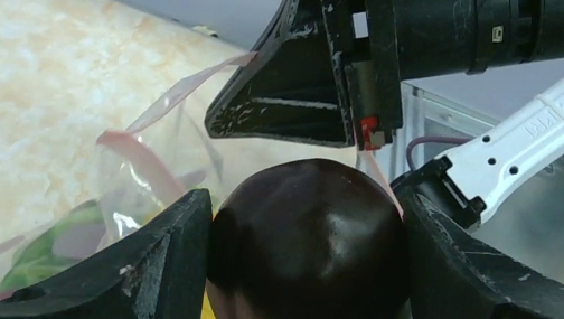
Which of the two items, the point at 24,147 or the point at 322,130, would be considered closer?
the point at 322,130

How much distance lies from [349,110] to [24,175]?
37.8cm

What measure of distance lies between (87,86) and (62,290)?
524mm

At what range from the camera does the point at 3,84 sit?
20.67 inches

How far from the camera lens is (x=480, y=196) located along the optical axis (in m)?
0.406

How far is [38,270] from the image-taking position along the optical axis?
12.11 inches

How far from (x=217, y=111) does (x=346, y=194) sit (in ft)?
0.453

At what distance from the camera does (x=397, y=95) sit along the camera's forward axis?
0.201 meters

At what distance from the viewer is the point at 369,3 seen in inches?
6.91

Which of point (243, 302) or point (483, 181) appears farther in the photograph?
point (483, 181)

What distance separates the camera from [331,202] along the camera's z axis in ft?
0.407

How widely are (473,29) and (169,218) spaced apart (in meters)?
0.142

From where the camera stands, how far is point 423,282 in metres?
0.110

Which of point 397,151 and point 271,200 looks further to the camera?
point 397,151

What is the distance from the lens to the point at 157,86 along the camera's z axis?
589 mm

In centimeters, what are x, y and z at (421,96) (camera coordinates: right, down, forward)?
(21.6, -9.7, 73.6)

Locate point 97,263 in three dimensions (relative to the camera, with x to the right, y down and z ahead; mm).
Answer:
(-35, 20, 94)

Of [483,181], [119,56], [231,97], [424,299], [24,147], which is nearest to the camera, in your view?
[424,299]

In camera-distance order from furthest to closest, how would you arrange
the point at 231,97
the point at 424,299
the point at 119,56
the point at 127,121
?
the point at 119,56, the point at 127,121, the point at 231,97, the point at 424,299

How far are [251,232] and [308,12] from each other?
110 mm

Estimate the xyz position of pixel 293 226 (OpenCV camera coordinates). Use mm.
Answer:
(3, 17, 121)

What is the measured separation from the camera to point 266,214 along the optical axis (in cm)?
12.6

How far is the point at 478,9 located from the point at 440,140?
0.514 m
